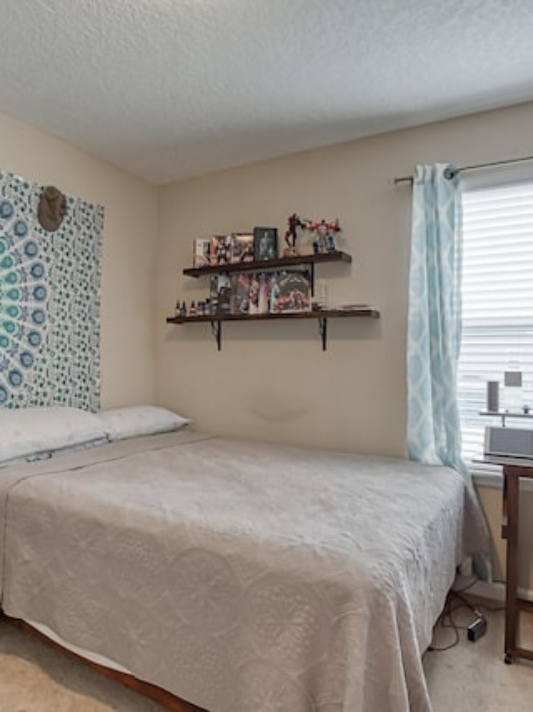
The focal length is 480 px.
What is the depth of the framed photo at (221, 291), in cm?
339.5
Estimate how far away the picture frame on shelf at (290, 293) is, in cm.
315.4
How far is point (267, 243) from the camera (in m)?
3.201
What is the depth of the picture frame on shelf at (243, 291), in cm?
333.2
